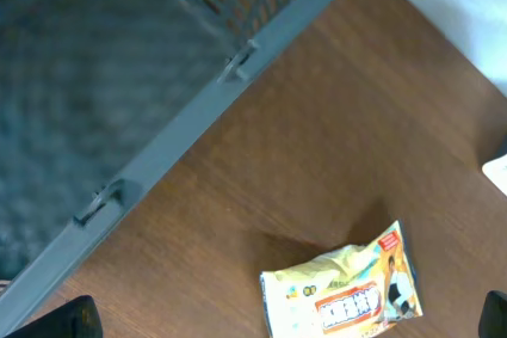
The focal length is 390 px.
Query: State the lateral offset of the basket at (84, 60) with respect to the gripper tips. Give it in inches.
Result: 9.2 inches to the left, approximately.
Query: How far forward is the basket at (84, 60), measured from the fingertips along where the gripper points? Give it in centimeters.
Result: It's 37.1 centimeters.
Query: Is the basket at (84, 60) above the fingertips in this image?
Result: Yes.
